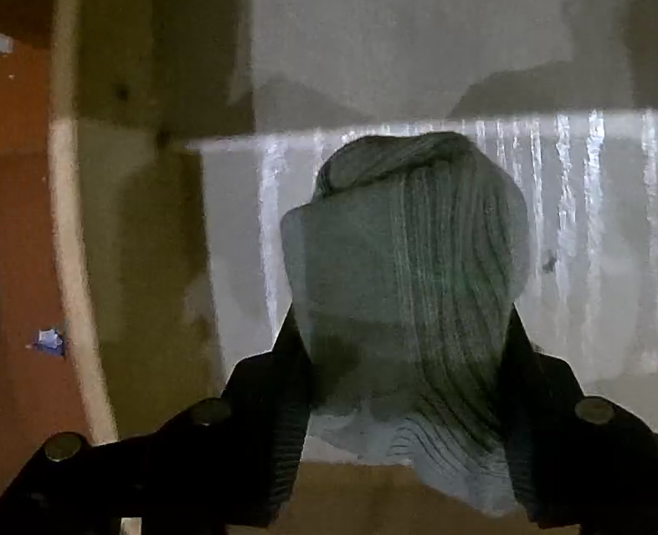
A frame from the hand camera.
Input: what depth is the point at (630,297) at
Output: I'd estimate 6.4 inches.
Input: So how far away from us is the point at (91,68) in this picture?
Output: Estimated at 5.5 inches.
Input: For this image, determine the depth of the point at (326,115).
Output: It's about 6.9 inches away.
Input: camera to the point at (488,342) longer than camera to the point at (63,405)? (Y/N)
Output: N.
Input: Give me the depth of the point at (490,203).
Output: It's about 3.7 inches away.
